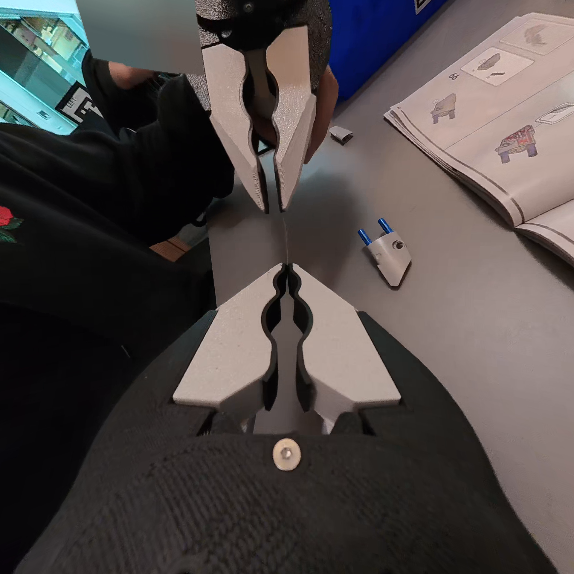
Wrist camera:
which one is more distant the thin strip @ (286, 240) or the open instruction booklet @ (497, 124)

Of the thin strip @ (286, 240) and the open instruction booklet @ (497, 124), the camera is farther from the thin strip.

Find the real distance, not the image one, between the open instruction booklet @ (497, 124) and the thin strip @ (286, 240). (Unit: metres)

The vector from the open instruction booklet @ (497, 124) to the thin strip @ (286, 240) has a length of 0.196 metres.

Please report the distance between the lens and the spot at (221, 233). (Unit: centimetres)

Seen from the camera, the spot at (221, 233) lies at a depth of 36.8 centimetres.

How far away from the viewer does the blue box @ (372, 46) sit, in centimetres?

The distance from the camera to the blue box @ (372, 46) is 29.3 centimetres.

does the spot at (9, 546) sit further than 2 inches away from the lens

yes

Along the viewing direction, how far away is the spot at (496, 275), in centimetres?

The spot at (496, 275) has a depth from the camera of 14.4 centimetres.

